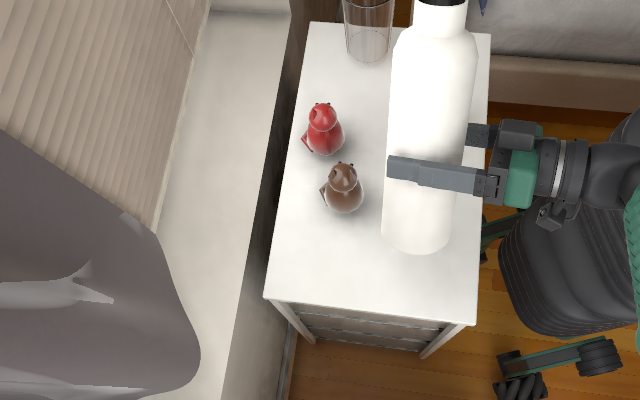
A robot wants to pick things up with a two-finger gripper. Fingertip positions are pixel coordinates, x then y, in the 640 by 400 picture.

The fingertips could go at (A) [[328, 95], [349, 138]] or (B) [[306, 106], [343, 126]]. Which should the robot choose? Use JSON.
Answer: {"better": "B", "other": "slips"}

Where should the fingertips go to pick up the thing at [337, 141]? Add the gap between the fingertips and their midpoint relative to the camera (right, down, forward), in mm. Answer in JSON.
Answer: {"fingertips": [[303, 111], [347, 122]], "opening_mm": 67, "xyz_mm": [8, -120, 832]}

